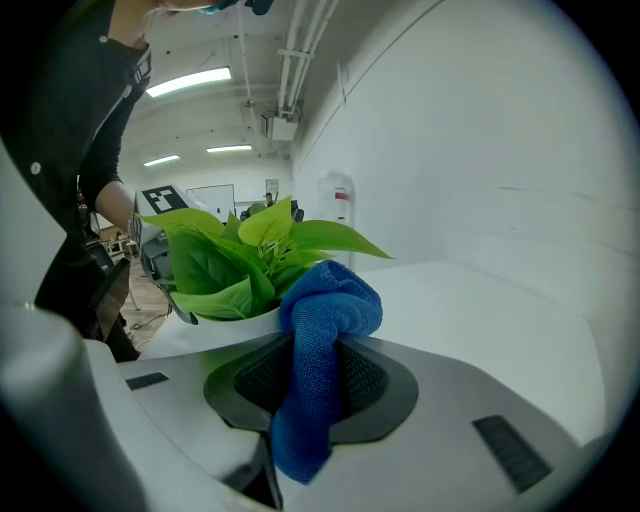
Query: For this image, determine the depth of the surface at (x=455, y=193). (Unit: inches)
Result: about 18.1 in
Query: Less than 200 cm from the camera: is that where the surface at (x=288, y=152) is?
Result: nope
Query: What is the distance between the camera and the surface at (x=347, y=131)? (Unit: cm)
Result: about 118.3 cm
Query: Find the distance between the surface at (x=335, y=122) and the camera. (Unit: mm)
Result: about 1381 mm
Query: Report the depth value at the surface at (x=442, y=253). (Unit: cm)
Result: about 55.1 cm
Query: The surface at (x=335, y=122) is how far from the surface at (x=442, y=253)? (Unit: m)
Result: about 1.744 m
